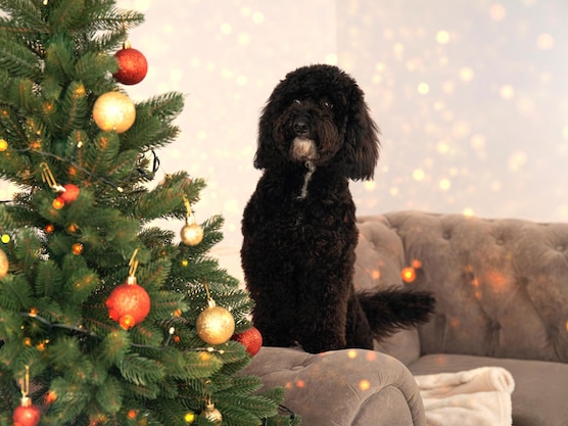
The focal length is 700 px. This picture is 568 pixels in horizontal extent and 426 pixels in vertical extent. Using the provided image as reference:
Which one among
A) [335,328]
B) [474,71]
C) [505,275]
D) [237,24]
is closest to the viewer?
[335,328]

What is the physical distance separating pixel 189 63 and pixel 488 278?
1.57 m

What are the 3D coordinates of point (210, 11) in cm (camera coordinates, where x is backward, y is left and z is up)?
(-318, 33, 92)

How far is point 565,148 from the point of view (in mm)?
3760

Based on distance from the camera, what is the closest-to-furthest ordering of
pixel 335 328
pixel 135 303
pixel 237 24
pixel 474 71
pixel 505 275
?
pixel 135 303
pixel 335 328
pixel 505 275
pixel 237 24
pixel 474 71

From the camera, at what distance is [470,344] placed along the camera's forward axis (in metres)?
2.77

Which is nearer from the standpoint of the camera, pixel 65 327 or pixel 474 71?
pixel 65 327

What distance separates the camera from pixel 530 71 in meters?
3.81

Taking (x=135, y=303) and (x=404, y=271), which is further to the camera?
(x=404, y=271)

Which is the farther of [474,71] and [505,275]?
[474,71]

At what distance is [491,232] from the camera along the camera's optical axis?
281 centimetres

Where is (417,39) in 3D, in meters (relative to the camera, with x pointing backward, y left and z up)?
(-4.12, -0.79, 1.03)

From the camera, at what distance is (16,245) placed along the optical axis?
110cm

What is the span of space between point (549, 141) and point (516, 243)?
1.30 meters

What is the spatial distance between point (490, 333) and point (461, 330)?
11cm

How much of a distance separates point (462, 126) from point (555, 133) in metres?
0.50

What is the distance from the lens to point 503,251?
108 inches

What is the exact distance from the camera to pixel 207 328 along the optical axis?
1235mm

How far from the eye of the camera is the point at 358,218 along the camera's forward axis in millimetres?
2979

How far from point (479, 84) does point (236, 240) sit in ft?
5.63

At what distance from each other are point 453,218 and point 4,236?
85.2 inches

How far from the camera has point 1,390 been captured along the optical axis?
3.80ft

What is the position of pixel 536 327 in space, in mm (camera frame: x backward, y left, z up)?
(-2665, -965, -437)
